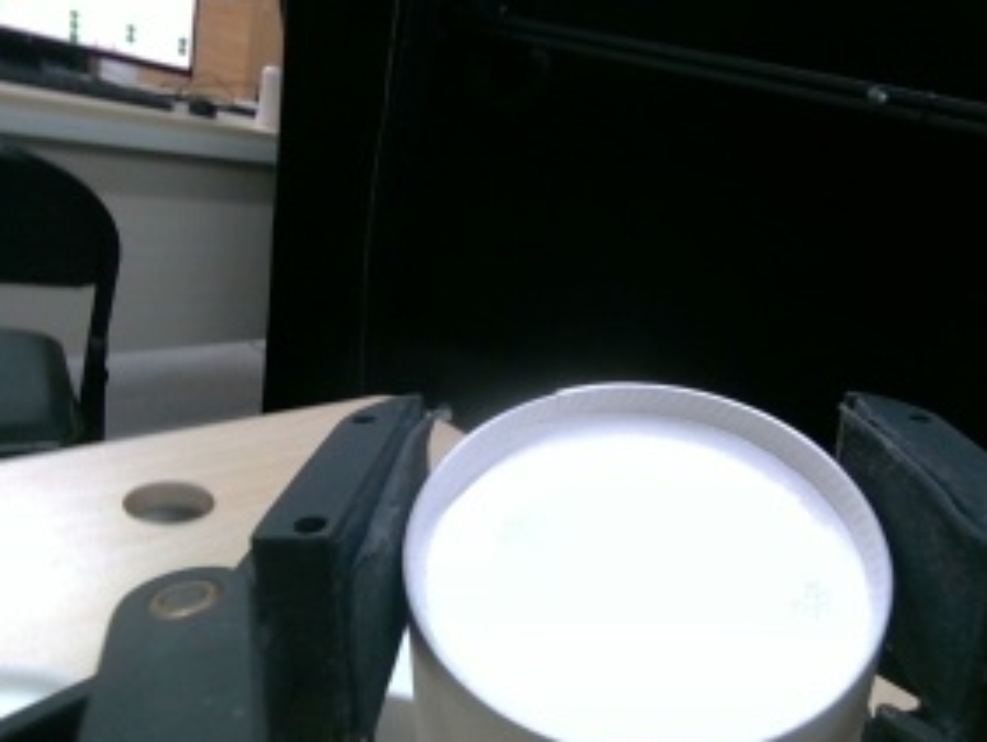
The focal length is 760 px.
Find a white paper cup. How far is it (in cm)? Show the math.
Pixel: (649, 558)
Opposite edges: (411, 603), (887, 603)
Span in the image = 887 - 411 = 476 px
Actual span ≈ 4.9 cm
Distance from the camera = focal length · actual span / span in the image = 760 · 4.9 / 476 = 7.8 cm
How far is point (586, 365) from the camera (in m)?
1.309
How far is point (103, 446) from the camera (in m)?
0.496
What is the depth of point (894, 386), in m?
1.030
